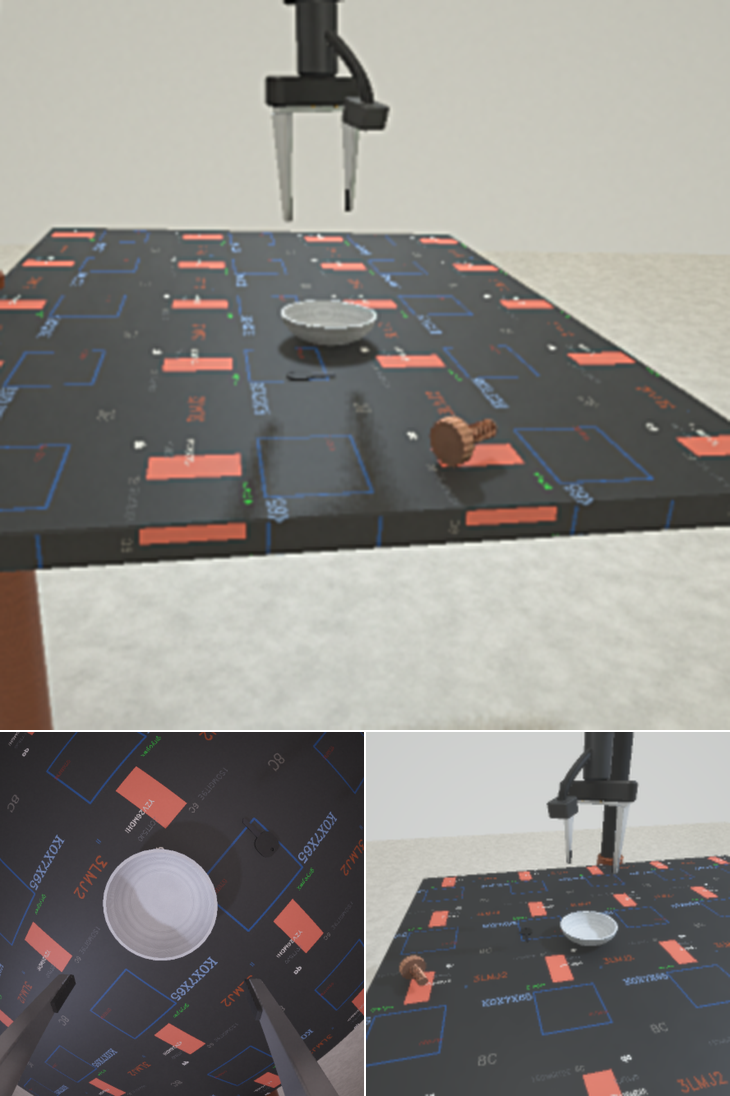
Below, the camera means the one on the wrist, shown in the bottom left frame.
The remaining forward travel before the fingers are even with the bowl at (x=160, y=905) is 0.137 metres.
